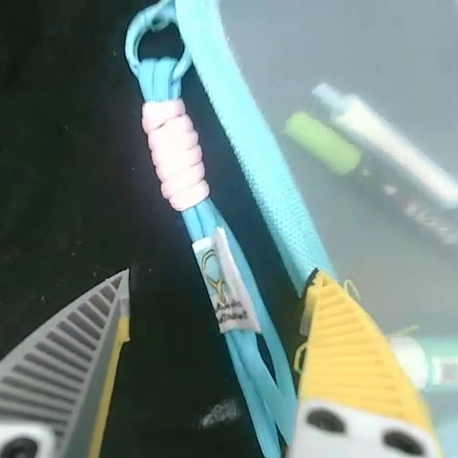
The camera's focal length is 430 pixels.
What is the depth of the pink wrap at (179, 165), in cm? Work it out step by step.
Real span ≈ 3.3 cm
Opposite edges: (163, 102), (191, 207)
Apparent span = √((191 - 163)² + (207 - 102)²) = 109 px
Depth = focal length · real span / apparent span = 430 · 3.3 / 109 = 13.0 cm
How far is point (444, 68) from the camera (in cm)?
15.4
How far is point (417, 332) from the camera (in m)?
0.168
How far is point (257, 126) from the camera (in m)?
0.133
